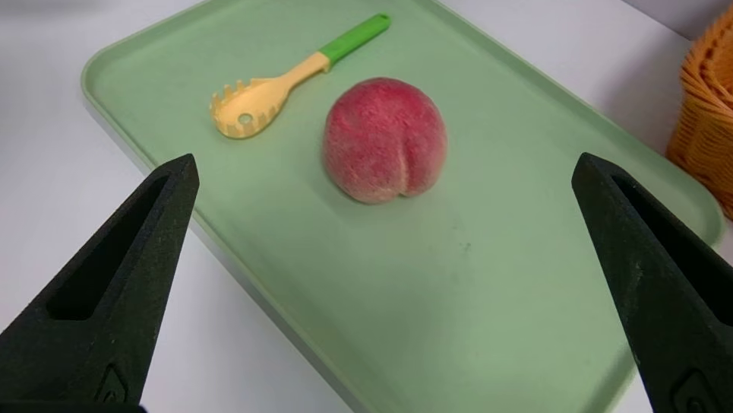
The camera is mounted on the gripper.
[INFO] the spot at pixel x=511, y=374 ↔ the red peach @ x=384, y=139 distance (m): 0.143
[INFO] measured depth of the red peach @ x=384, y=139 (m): 0.260
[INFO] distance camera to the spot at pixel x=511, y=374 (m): 0.270
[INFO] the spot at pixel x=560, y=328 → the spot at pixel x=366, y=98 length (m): 0.170
